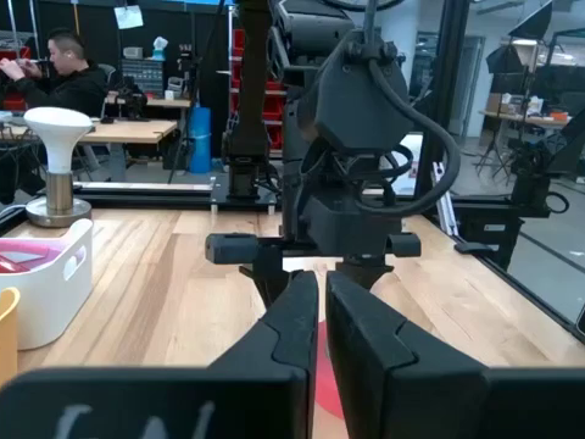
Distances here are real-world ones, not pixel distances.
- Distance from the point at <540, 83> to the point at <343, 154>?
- approximately 4295 millimeters
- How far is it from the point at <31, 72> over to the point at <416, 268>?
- approximately 2544 millimeters
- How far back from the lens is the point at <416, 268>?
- approximately 565 millimeters
